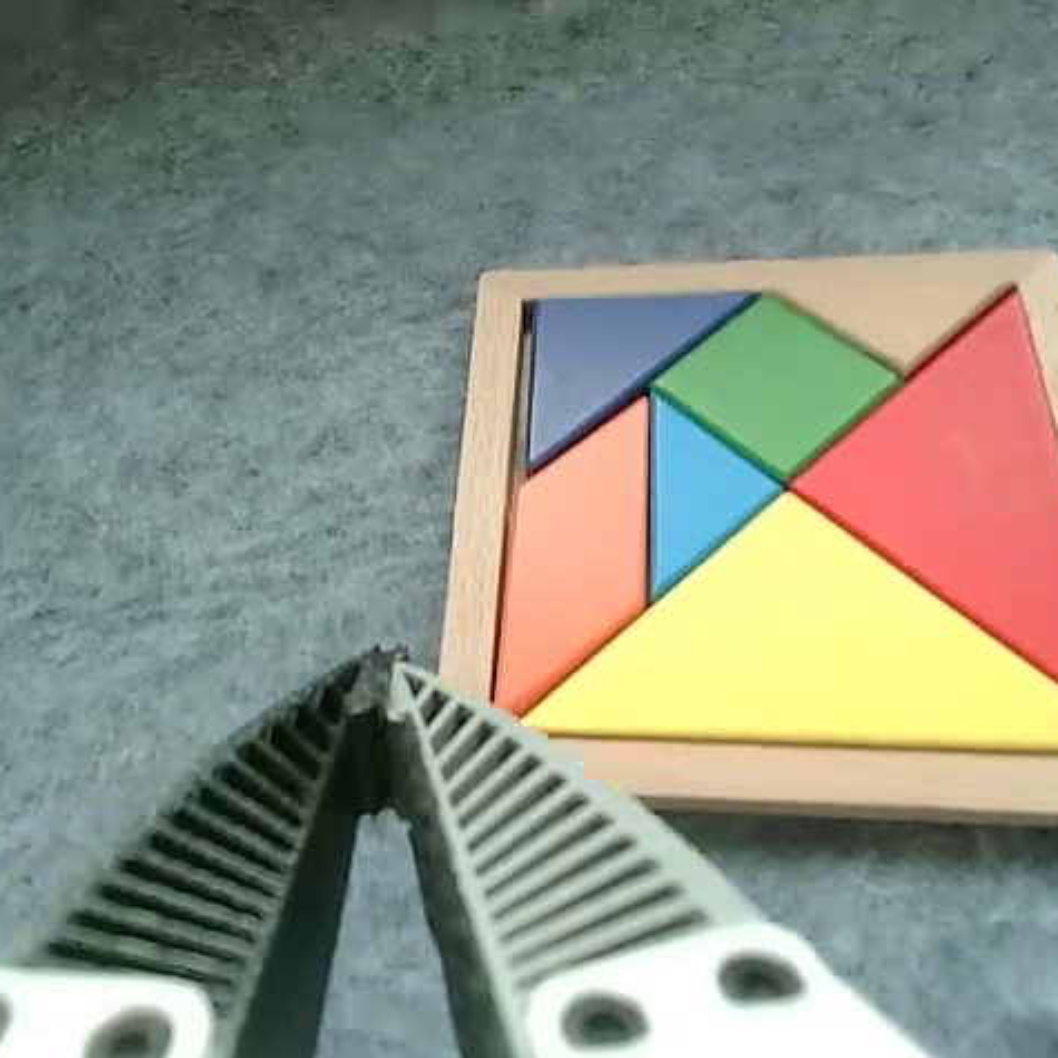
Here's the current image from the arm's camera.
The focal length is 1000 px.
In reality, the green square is 3cm wide.
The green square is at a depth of 20cm.
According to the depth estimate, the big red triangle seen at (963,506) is 18cm from the camera.
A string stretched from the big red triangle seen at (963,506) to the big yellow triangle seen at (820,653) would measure 4cm.
